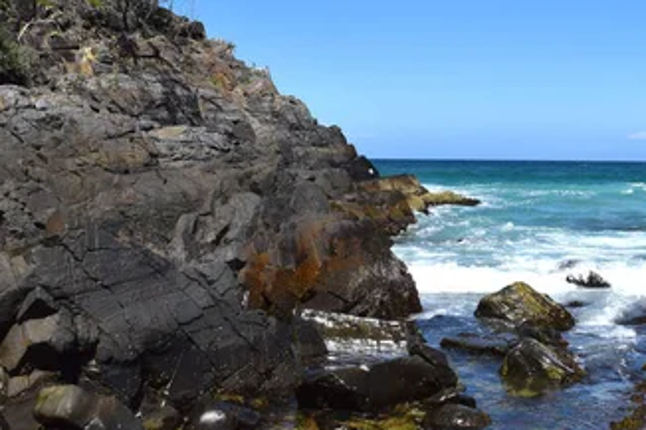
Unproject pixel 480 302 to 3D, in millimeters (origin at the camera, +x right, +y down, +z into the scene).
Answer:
(4891, 2690, 24302)

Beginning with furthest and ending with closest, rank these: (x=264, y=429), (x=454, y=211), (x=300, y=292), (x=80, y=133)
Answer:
(x=454, y=211) → (x=80, y=133) → (x=300, y=292) → (x=264, y=429)

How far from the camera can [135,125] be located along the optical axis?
2783 cm

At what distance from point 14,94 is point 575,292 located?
2034 centimetres

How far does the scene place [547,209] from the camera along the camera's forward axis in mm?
59830

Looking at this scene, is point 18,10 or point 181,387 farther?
point 18,10

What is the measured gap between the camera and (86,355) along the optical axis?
50.2 ft

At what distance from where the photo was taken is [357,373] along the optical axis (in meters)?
15.6

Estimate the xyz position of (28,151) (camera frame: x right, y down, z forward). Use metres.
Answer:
(-8.92, -1.94, 23.86)

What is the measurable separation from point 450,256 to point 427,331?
13.0 m

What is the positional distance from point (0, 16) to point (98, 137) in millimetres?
13957

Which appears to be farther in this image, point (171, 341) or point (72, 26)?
point (72, 26)

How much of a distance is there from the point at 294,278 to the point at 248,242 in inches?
64.9

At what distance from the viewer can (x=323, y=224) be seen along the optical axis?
22738mm

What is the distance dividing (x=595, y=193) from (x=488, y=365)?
62736 millimetres

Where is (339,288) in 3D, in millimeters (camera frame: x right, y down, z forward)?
(474, 2019, 21803)

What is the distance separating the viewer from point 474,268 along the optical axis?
31.4 metres

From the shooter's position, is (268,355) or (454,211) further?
(454,211)

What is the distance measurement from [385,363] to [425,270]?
15.5 m

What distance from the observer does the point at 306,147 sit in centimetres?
5250

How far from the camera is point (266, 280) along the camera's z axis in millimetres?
21255

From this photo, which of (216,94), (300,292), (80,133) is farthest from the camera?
(216,94)

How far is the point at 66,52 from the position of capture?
39.1 m
